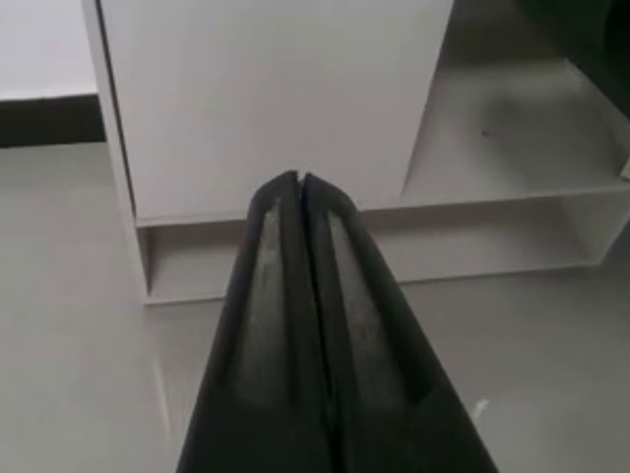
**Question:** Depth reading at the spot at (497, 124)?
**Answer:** About 64.4 cm.

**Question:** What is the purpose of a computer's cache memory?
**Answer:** Cache memory stores frequently used data close to the processor so that it can be accessed more quickly.

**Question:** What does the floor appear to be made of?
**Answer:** The floor appears to be made of a smooth, glossy material, possibly polished tile.

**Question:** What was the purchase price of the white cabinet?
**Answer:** The photo does not show what the white cabinet cost, so I cannot tell.

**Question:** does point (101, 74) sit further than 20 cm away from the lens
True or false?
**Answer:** True.

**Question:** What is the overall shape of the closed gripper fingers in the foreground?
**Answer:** Together, the closed gripper fingers form a tapered shape that narrows towards a rounded tip.

